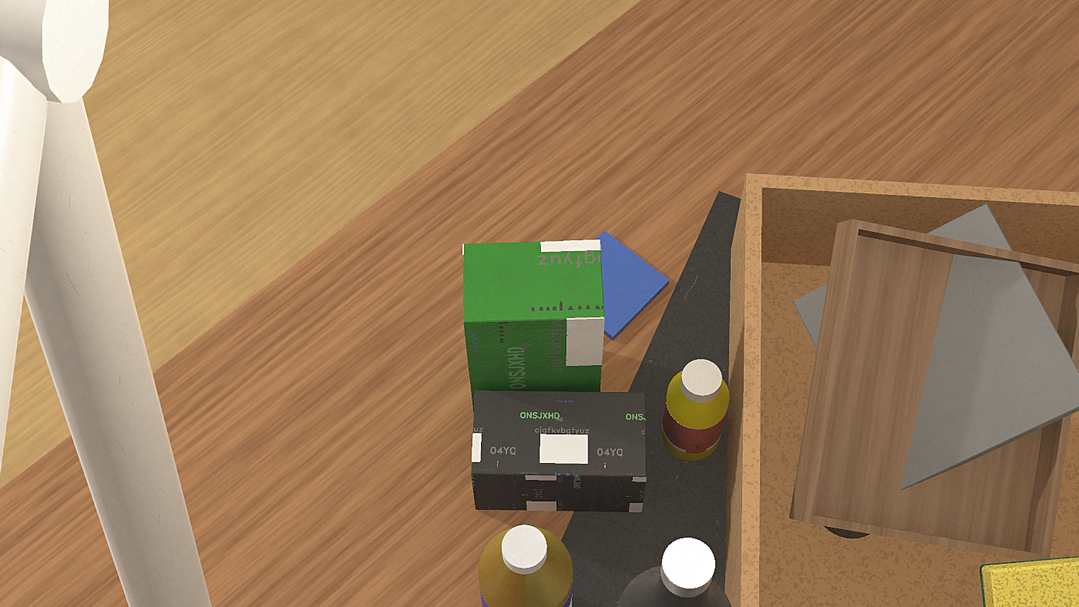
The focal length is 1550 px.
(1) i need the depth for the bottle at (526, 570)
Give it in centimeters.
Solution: 102.8 centimeters
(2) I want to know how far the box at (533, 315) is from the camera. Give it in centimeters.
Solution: 110.1 centimeters
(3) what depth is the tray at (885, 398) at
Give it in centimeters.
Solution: 112.4 centimeters
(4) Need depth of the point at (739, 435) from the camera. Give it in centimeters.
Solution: 114.5 centimeters
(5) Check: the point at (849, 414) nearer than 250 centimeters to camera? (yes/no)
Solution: yes
